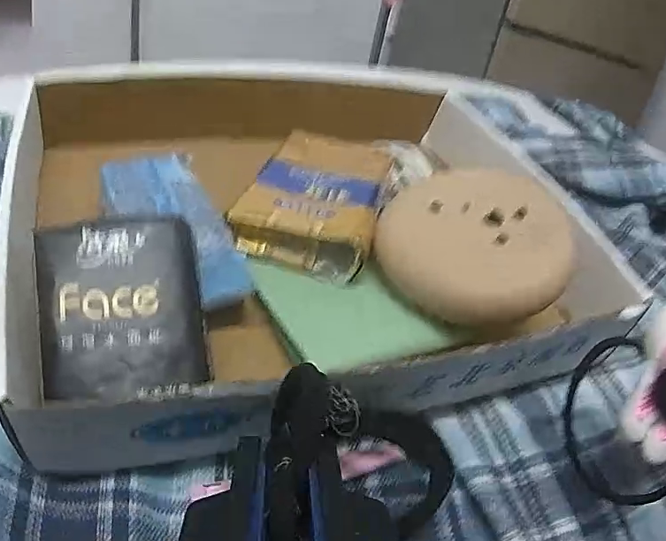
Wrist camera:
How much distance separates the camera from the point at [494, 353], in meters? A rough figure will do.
0.16 meters
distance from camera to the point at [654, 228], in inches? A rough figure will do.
14 inches
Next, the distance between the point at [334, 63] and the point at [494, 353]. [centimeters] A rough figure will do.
137 centimeters
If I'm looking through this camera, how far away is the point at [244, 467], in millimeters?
101 millimeters
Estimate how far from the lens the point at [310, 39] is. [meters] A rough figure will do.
1.33 meters
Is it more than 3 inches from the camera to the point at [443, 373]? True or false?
True
